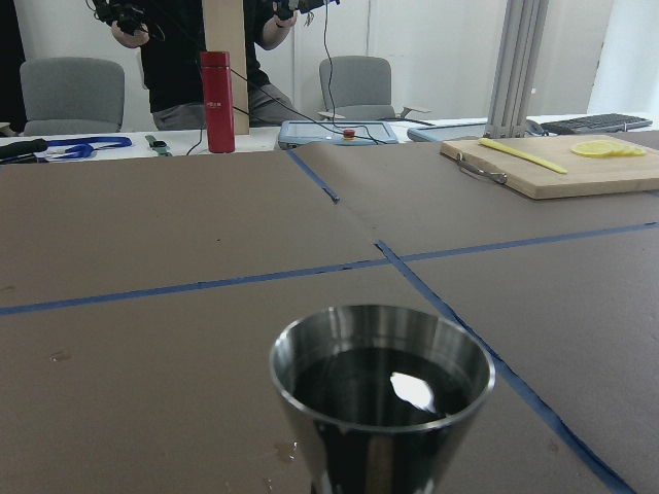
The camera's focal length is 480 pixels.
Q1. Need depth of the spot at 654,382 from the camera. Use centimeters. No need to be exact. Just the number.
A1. 28

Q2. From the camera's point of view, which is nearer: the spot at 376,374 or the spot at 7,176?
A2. spot at 376,374

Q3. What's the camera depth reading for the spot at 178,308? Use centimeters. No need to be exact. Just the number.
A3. 35

